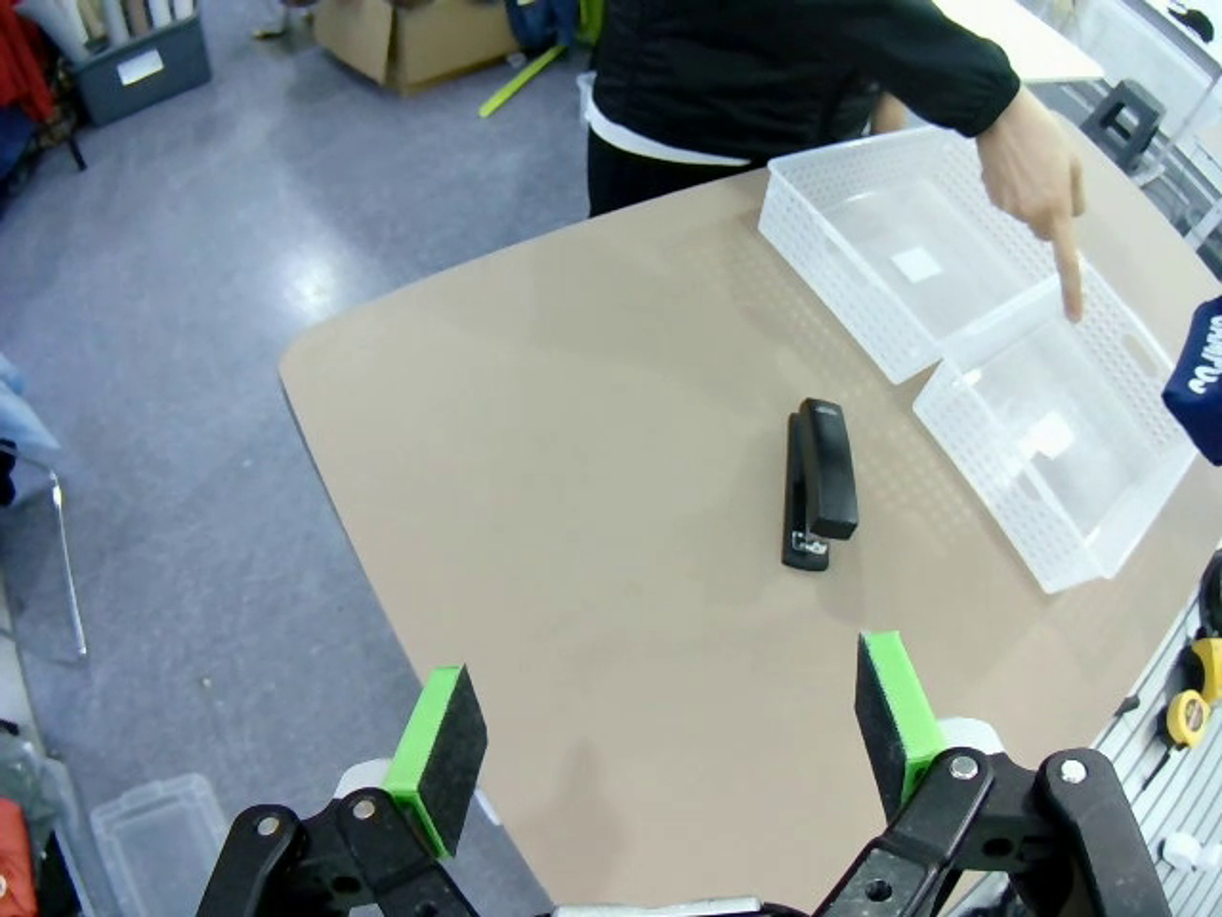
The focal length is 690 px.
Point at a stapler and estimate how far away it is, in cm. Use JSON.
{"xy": [821, 484], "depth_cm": 42.6}
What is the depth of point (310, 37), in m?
2.148
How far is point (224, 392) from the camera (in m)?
1.439
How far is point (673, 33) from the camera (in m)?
0.595
